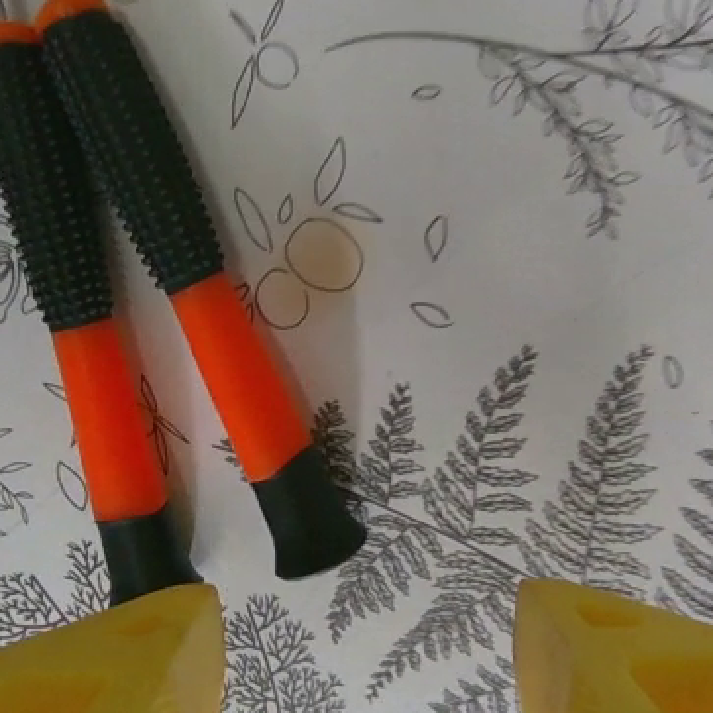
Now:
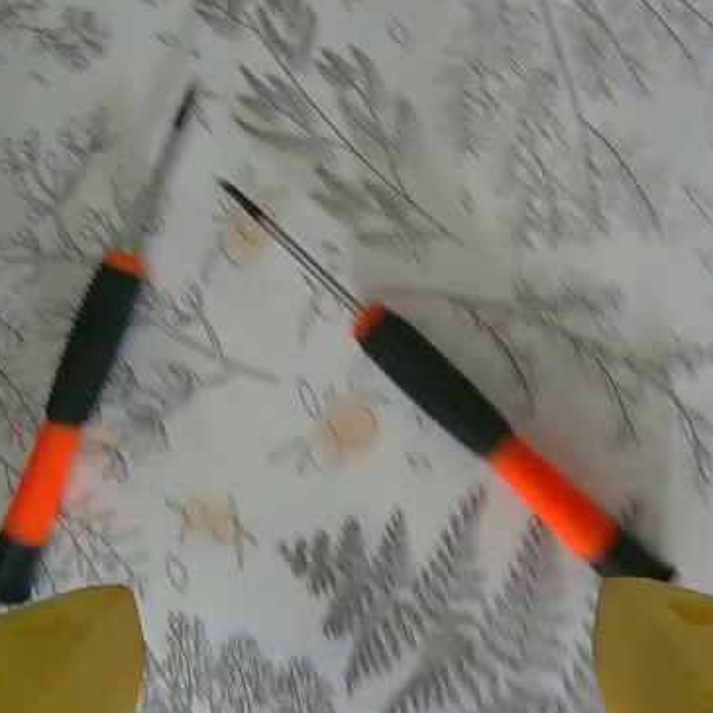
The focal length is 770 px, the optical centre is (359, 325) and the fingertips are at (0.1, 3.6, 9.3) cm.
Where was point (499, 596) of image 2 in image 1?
[553, 501]
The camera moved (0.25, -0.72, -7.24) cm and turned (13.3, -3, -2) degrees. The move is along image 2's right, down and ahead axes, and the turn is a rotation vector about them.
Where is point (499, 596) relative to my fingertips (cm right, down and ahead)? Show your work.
Match in image 1: (553, 501)
Lens distortion: small
Corrected for the turn = (553, 501) rotated by (-13.3, 3, 2) degrees = (606, 716)
Disparity in y = 716 − 596 = 120 px
Pixels from centre = 716 − 325 = 391 px
Depth = (focal length × move down − pixels from centre × move ahead) ÷ disparity = (770 × (-0.72) − 391 × (-7.24)) ÷ 120 = (-554.4 − (-2830.84)) ÷ 120 = 2276.44 ÷ 120 = 19.0 cm
Right of the camera = (x − centre x) × depth ÷ focal length = (499 − 359) × 19.0 ÷ 770 = 3.5 cm
Down from the camera = (y − centre y) × depth ÷ focal length = (596 − 325) × 19.0 ÷ 770 = 6.7 cm
From the fingertips = (right, down, depth) − fingertips = (3.5, 6.7, 19.0) − (0.1, 3.6, 9.3) = (3.4, 3.1, 9.7) cm
Between the fingers? no
